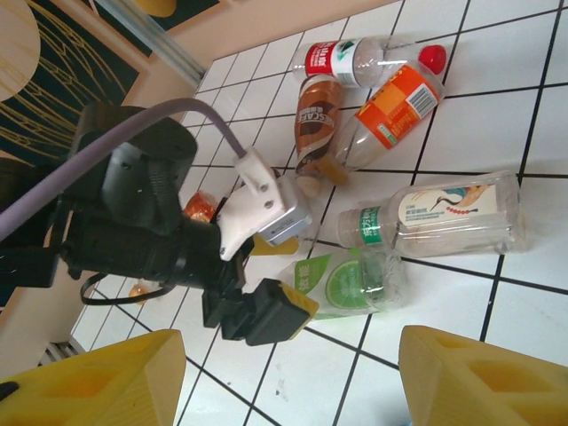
Is the brown-labelled bottle @ (315, 120) nearer the camera than the orange-labelled bottle @ (390, 111) is? (Y/N)
N
Is the spot at (541, 314) nearer the camera than the red-capped bottle @ (364, 58) is? (Y/N)
Y
Is the spot at (335, 166) nearer the camera than the squarish bird-labelled bottle @ (435, 217) is? (Y/N)
N
Is the spot at (40, 308) nearer the camera than the spot at (432, 64) is? (Y/N)
N
Is the spot at (450, 295) nearer the camera than the spot at (140, 156) is? (Y/N)
N
Give the depth of the spot at (538, 177) relative to the camera. Use centimetres.
31 centimeters
The red-capped bottle @ (364, 58) from the orange-labelled bottle @ (390, 111), distance? Use centimetres.
11 centimeters
What is the distance between the brown-labelled bottle @ (315, 120) and the squarish bird-labelled bottle @ (435, 217), measured point to point? Use centimetres.
22 centimeters
